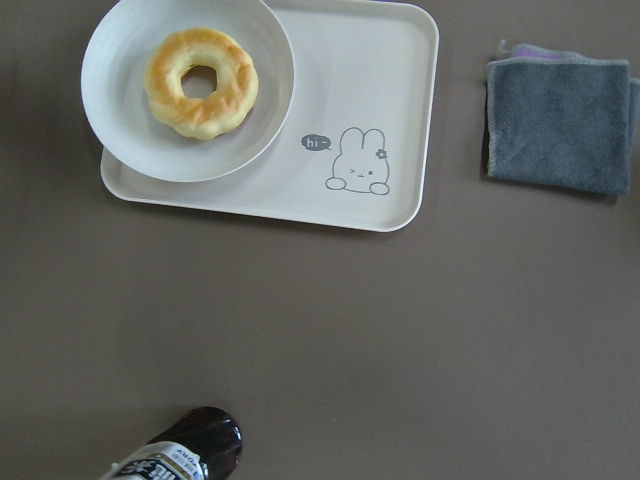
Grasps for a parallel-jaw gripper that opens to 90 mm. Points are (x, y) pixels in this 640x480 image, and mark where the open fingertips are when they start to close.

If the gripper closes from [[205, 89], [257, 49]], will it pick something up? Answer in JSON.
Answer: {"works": true}

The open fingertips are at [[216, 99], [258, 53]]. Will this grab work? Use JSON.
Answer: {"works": false, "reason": "finger_hits_object"}

